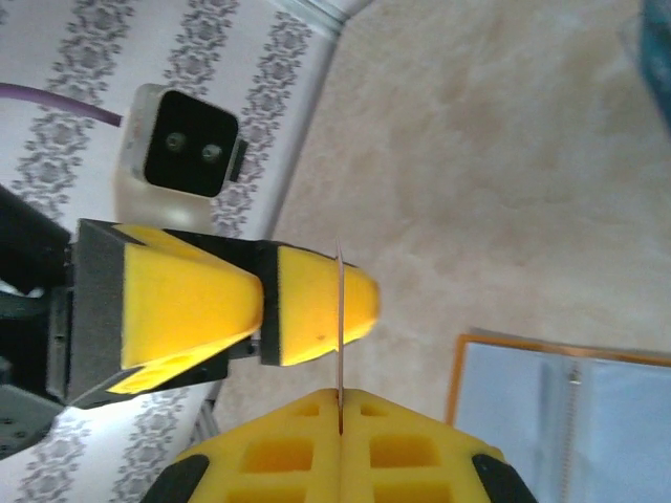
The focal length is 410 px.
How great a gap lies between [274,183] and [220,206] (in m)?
0.105

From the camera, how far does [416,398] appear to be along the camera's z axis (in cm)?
31.2

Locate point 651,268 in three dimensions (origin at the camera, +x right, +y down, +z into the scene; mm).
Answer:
(158, 6, 204)

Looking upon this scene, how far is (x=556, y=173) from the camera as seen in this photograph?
10.47 inches

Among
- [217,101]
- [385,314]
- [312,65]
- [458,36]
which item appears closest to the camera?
[385,314]

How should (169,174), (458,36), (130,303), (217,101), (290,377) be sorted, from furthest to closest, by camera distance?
1. (217,101)
2. (290,377)
3. (458,36)
4. (169,174)
5. (130,303)

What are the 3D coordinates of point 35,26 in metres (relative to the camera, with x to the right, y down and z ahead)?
(-0.414, -0.316, 0.563)

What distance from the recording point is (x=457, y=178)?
34.6 cm

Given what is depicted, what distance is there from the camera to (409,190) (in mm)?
401

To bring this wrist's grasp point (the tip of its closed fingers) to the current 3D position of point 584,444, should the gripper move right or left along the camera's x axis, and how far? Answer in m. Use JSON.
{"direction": "right", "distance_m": 0.121}

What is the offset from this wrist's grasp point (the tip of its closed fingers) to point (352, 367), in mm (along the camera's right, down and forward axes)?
(16, 71, 301)

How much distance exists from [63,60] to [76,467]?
63.4 cm

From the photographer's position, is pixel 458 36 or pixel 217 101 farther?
pixel 217 101

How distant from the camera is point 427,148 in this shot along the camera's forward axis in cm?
39.5

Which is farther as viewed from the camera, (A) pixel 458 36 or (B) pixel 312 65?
(B) pixel 312 65

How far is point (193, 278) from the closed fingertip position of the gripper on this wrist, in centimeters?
5.4

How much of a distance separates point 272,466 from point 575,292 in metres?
0.219

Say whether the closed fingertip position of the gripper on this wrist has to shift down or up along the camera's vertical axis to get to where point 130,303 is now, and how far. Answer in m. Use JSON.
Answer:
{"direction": "up", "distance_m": 0.023}

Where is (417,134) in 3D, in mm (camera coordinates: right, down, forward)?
(83, -123, 416)

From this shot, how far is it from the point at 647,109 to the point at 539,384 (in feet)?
0.540

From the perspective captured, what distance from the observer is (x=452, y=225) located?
13.17 inches

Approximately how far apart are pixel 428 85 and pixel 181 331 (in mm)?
395

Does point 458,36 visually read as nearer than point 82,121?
Yes

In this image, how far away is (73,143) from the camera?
603mm

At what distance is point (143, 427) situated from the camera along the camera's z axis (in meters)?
0.709

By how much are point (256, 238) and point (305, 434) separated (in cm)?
69.7

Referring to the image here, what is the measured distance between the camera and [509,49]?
0.337 m
